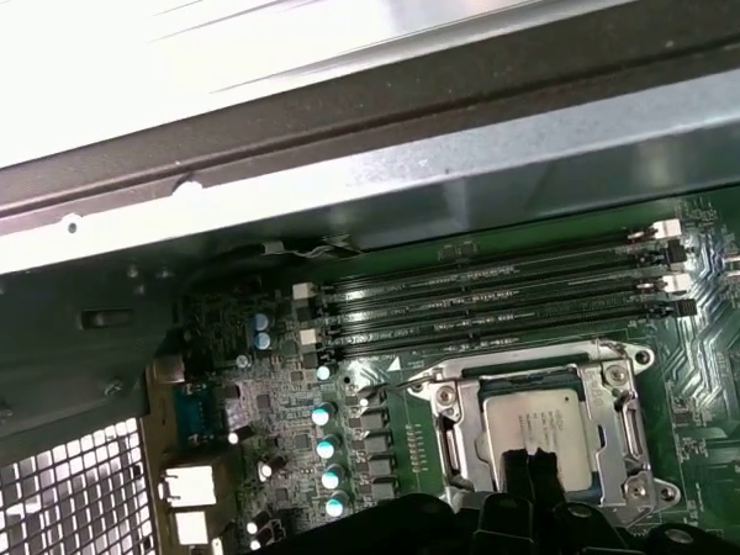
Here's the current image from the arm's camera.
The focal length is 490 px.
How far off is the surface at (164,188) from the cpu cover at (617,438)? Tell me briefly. Looks like 19.2 centimeters.
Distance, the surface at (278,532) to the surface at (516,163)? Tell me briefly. Best guess: 21.3 centimeters.
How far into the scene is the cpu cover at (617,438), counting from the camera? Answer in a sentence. It's 19.4 centimeters away.
